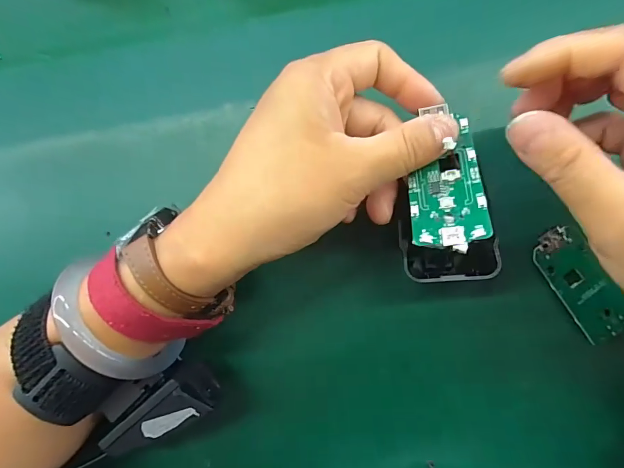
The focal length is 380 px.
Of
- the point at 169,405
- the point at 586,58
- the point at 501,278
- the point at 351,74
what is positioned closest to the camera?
the point at 586,58

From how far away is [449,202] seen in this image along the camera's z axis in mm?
165

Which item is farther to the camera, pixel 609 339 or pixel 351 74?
pixel 609 339

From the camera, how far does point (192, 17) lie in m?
0.252

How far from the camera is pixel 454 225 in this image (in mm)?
163

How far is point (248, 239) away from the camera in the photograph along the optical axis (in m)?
0.142

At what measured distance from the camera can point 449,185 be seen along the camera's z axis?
16.7cm

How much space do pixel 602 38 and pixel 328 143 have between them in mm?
99

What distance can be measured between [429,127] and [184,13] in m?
0.191

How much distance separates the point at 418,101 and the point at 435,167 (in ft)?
0.104

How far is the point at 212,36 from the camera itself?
0.857ft

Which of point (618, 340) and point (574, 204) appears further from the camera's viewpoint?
point (618, 340)

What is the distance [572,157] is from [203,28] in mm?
236

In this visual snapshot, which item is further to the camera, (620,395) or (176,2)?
(176,2)

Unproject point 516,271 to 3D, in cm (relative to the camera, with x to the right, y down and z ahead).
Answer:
(12.1, 2.2, 22.2)

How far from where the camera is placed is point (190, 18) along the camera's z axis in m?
0.252

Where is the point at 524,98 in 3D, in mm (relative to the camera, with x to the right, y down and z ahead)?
(91, -58, 160)

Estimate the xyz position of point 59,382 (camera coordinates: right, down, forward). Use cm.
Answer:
(-11.1, 6.5, 16.5)

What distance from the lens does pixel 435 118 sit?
6.29 inches

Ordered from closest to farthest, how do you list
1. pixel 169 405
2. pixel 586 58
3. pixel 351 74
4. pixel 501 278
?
pixel 586 58 → pixel 351 74 → pixel 169 405 → pixel 501 278

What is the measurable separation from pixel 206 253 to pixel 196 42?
0.190 meters

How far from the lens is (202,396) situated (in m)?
0.191
